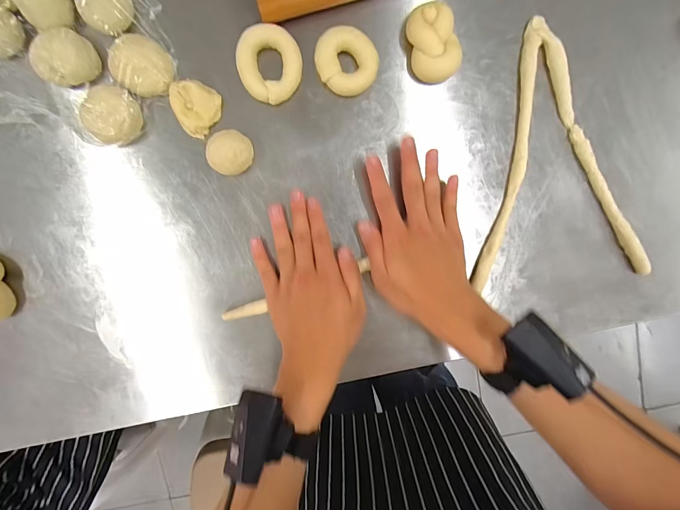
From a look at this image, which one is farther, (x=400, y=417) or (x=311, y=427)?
(x=400, y=417)

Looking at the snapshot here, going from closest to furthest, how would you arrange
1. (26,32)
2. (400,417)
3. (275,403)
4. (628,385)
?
(275,403), (26,32), (400,417), (628,385)

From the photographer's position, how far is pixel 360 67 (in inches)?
14.21

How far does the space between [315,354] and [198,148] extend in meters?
0.248

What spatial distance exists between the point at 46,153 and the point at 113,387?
10.50 inches

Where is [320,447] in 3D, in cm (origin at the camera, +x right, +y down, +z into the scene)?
(-3.8, 36.9, 66.5)

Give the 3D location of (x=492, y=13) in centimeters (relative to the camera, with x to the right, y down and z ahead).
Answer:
(16.8, -26.7, 38.4)

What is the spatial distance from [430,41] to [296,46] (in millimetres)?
138

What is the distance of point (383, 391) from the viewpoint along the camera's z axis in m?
0.824

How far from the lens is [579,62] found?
38.9 cm

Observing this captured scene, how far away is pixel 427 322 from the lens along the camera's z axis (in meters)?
0.343

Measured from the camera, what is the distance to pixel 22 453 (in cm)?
68.1

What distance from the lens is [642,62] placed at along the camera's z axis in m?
0.398

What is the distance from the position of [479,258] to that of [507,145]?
13.2 centimetres

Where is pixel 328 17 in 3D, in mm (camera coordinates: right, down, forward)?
(-12, -249, 363)

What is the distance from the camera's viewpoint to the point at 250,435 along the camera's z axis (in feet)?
0.908

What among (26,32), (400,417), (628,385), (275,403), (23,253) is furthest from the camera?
(628,385)

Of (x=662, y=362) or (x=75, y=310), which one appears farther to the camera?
(x=662, y=362)

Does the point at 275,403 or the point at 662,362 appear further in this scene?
the point at 662,362

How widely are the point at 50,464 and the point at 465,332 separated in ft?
2.782

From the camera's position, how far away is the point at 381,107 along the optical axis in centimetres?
37.8

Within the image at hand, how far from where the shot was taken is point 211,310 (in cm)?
47.0

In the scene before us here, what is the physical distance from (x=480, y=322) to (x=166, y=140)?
14.57 inches
